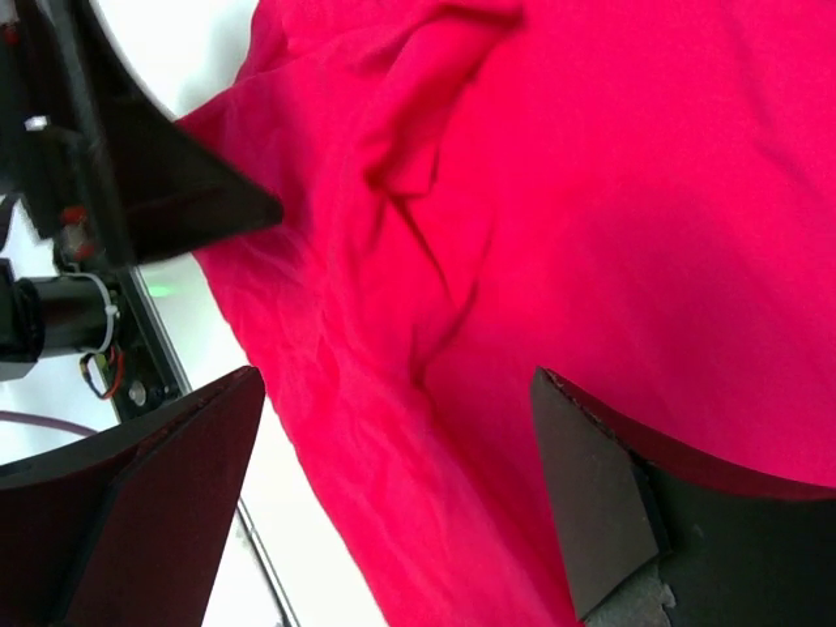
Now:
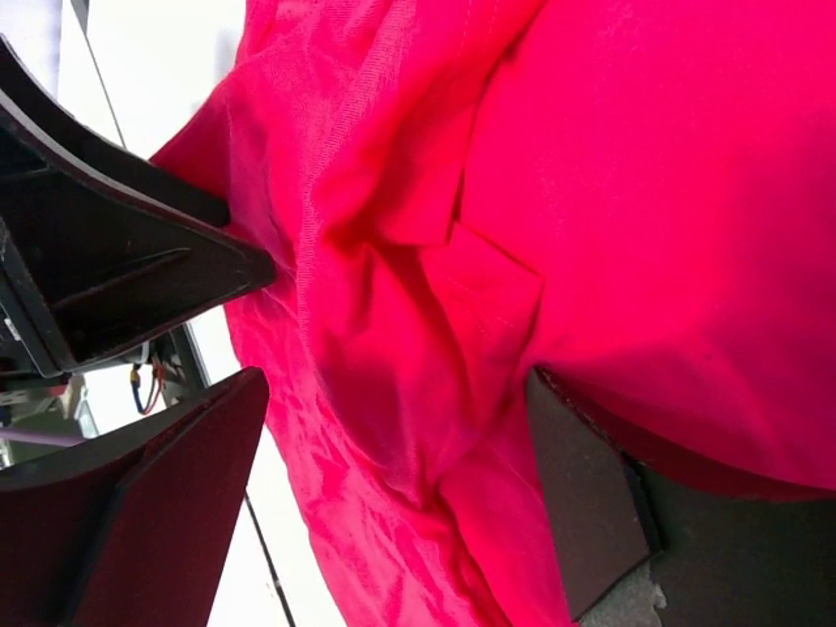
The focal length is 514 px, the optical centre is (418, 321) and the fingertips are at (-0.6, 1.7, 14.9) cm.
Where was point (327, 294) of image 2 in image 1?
[356, 219]
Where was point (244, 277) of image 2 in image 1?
[260, 215]
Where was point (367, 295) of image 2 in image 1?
[379, 226]
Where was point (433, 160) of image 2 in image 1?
[422, 137]
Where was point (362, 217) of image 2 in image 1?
[381, 168]
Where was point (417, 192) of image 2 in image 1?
[412, 160]
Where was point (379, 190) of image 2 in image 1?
[392, 151]
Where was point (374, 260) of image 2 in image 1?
[385, 201]
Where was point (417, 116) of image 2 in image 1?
[417, 105]
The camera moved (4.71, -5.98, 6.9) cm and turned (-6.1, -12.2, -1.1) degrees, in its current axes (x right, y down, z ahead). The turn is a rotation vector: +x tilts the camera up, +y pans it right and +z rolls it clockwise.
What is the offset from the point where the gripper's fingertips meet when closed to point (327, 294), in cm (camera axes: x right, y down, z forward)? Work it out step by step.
Same point in image 1: (356, 219)
Lens distortion: small
Corrected for the turn = (356, 219) rotated by (6.1, 12.2, 1.1) degrees = (468, 161)
Shift in x = 468 - 327 = 141 px
Pixels from centre = 468 - 418 = 50 px
Depth = (focal length * move right - pixels from centre * move ahead) / shift = (514 * 4.71 - 50 * 6.9) / 141 = (2420.94 - 345) / 141 = 2075.94 / 141 = 14.7 cm
Right of the camera = (x - centre x) * depth / focal length = (327 - 418) * 14.7 / 514 = -2.6 cm
Down from the camera = (y - centre y) * depth / focal length = (294 - 321) * 14.7 / 514 = -0.8 cm
Offset = (right, down, depth) - fingertips = (-2.6, -0.8, 14.7) - (-0.6, 1.7, 14.9) = (-2.0, -2.5, -0.2) cm
Would the fingertips close on that exact spot? no
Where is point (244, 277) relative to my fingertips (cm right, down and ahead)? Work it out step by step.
Same point in image 1: (260, 215)
Lens distortion: small
Corrected for the turn = (260, 215) rotated by (6.1, 12.2, 1.1) degrees = (374, 160)
Shift in x = 374 - 244 = 130 px
Pixels from centre = 374 - 418 = -44 px
Depth = (focal length * move right - pixels from centre * move ahead) / shift = (514 * 4.71 - (-44) * 6.9) / 130 = (2420.94 - (-303.6)) / 130 = 2724.54 / 130 = 21.0 cm
Right of the camera = (x - centre x) * depth / focal length = (244 - 418) * 21.0 / 514 = -7.1 cm
Down from the camera = (y - centre y) * depth / focal length = (277 - 321) * 21.0 / 514 = -1.8 cm
Offset = (right, down, depth) - fingertips = (-7.1, -1.8, 21.0) - (-0.6, 1.7, 14.9) = (-6.5, -3.5, 6.1) cm
Would the fingertips close on that exact spot? no
